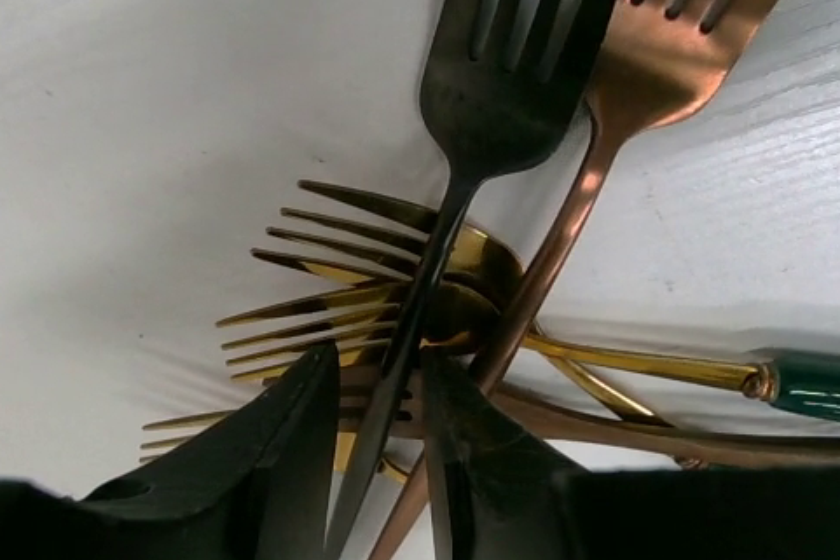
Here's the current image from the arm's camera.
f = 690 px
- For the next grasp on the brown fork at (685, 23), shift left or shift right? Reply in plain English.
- The answer is right.
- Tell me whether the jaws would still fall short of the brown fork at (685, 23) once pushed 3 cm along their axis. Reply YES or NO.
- NO
